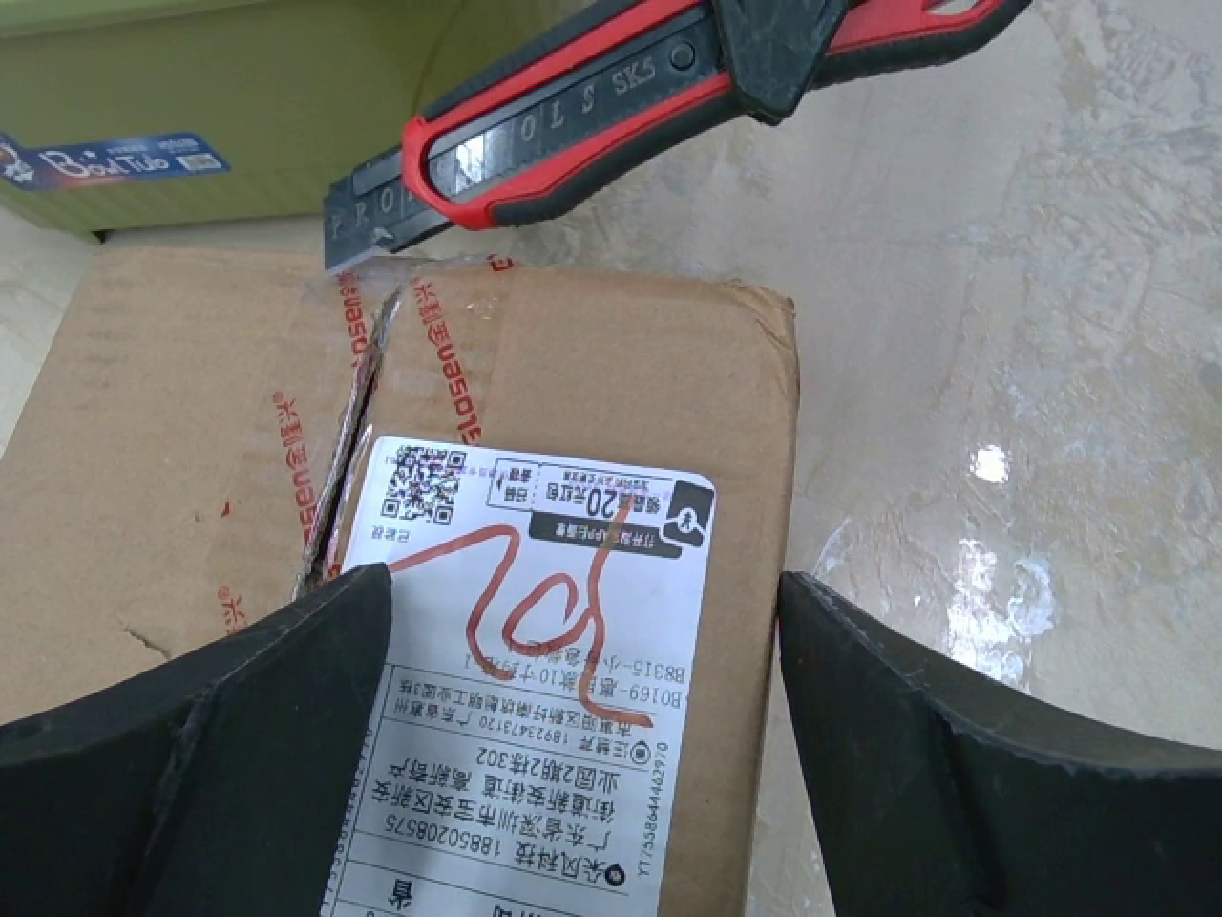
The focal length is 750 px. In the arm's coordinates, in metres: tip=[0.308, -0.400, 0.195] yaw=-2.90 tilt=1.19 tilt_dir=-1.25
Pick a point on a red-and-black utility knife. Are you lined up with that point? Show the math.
Red-and-black utility knife: pixel (631, 77)
Going straight down, the gripper lands at: (582, 587)
Error right in the picture ≈ 0.015 m
Error up in the picture ≈ 0.097 m
Picture right, in the arm's axes = (cos(yaw), sin(yaw)) = (cos(-2.90), sin(-2.90)) = (-0.971, -0.239)
Picture up, in the arm's axes = (-sin(yaw), cos(yaw)) = (0.239, -0.971)
Move = error right × picture right + error up × picture up = 0.015 × (-0.971, -0.239) + 0.097 × (0.239, -0.971) = (0.009, -0.098) m
Target = tip + move = (0.308, -0.400) + (0.009, -0.098) = (0.317, -0.498) m
Distance to move = √(0.009² + (-0.098)²) = 0.098 m
Lined up (within 0.02 m)? 0.098 ≥ 0.02, so no
